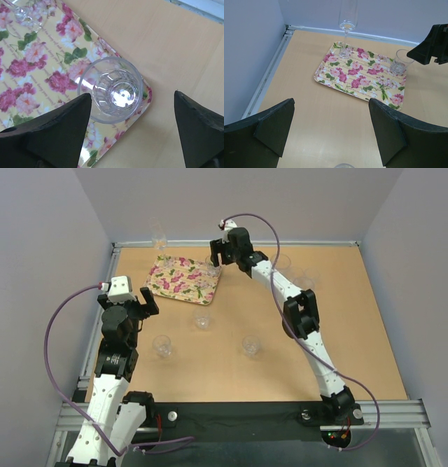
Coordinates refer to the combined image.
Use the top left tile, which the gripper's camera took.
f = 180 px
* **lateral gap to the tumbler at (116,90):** Left by 0.9 in
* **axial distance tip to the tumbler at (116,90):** 2.2 in
